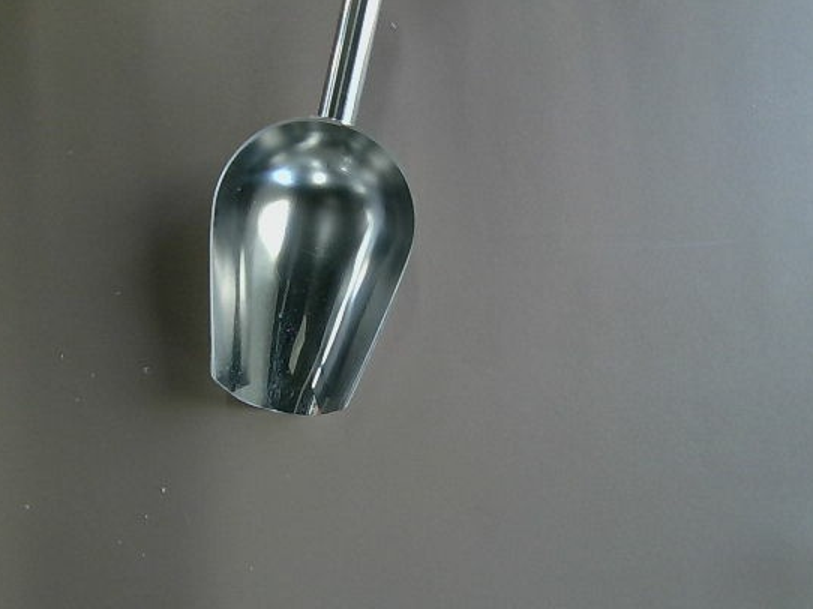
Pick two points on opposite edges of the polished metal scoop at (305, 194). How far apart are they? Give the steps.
Actual size: about 9.1 cm
Opposite edges: (215, 194), (410, 194)
Size in pixels = 410 - 215 = 195 px
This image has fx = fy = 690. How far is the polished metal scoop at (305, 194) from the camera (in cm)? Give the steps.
Depth = focal length * actual size / size in pixels = 690 * 9.1 / 195 = 32.2 cm
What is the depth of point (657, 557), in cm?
36.9
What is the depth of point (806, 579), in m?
0.372
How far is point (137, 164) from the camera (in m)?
0.362
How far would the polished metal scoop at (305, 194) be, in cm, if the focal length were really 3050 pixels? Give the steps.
Depth = focal length * actual size / size in pixels = 3050 * 9.1 / 195 = 142.3 cm
